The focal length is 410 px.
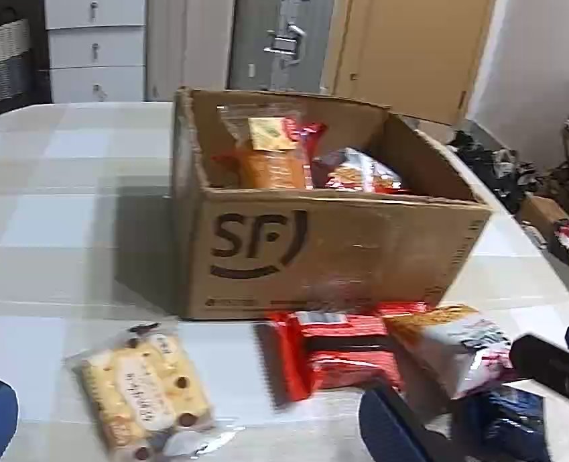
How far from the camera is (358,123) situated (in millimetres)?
402

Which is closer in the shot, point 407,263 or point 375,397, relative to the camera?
point 375,397

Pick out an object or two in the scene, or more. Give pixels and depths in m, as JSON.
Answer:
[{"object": "cardboard box", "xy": [323, 253], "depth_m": 0.262}, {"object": "bench", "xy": [13, 246], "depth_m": 0.308}, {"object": "yellow biscuit pack", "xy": [142, 397], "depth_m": 0.211}]

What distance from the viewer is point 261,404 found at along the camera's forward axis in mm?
242

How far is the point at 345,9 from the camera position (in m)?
2.177

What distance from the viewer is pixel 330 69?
2.437m

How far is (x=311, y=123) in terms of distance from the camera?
39.7 cm

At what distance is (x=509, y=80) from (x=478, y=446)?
288.4cm

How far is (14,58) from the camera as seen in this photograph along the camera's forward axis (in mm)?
1392

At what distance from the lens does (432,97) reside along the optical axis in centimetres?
271.4

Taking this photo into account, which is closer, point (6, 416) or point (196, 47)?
point (6, 416)

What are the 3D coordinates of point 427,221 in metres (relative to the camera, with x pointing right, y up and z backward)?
(0.098, 0.008, -0.268)

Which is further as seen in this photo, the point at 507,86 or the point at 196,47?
the point at 507,86

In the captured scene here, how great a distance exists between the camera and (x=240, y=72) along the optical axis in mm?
1668

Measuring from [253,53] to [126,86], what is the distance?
0.558m

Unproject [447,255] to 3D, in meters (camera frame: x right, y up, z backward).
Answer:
(0.126, -0.016, -0.297)

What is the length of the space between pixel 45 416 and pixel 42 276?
0.131 metres

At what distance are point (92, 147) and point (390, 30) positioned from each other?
2368mm
